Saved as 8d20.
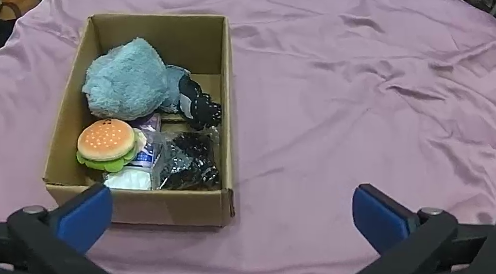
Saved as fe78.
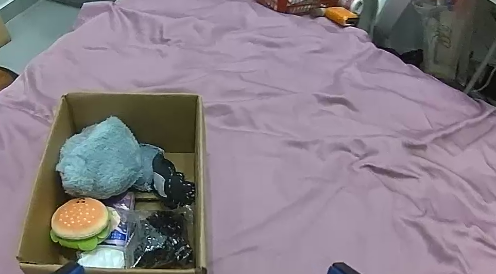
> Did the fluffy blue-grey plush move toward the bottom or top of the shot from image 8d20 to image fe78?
bottom
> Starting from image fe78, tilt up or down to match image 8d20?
down
